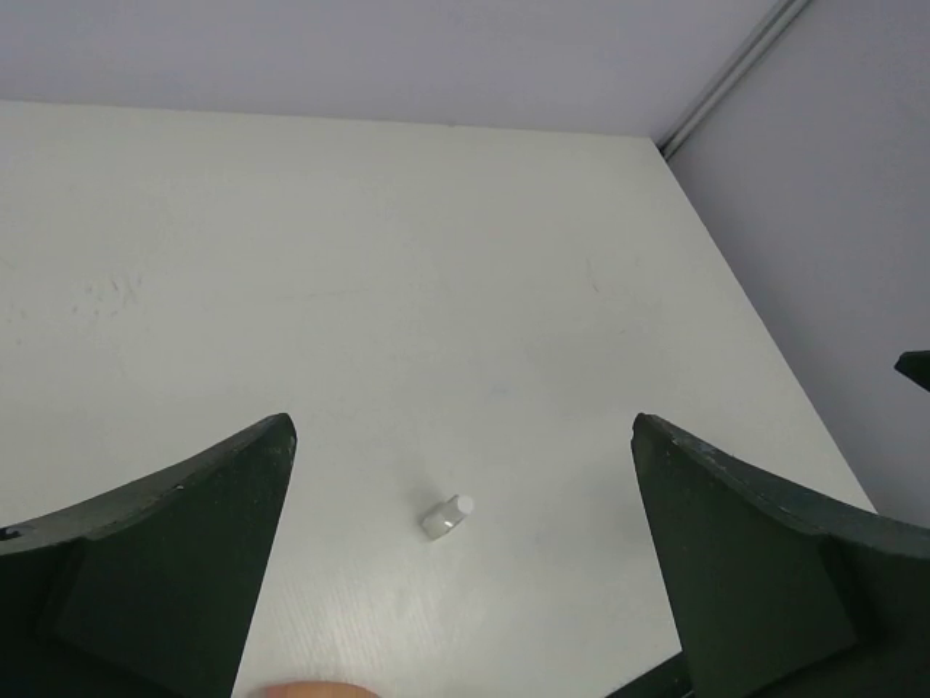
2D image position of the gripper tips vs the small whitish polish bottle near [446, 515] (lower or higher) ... Higher.
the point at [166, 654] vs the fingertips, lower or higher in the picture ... Lower.
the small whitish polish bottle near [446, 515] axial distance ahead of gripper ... 12.8 cm.
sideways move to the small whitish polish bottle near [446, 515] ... Left: 1.6 cm.
